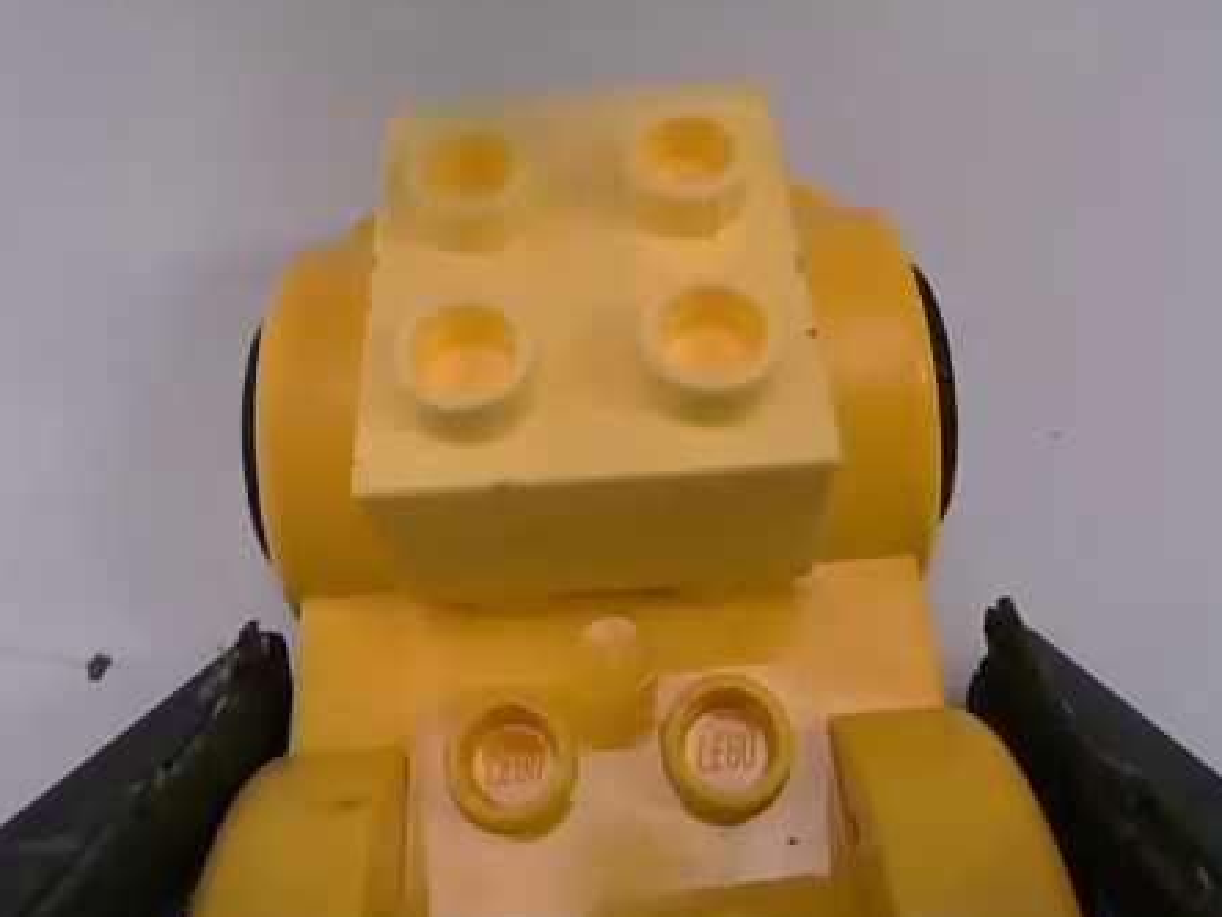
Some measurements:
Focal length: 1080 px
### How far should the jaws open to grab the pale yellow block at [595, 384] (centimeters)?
Somewhere near 3.2 centimetres.

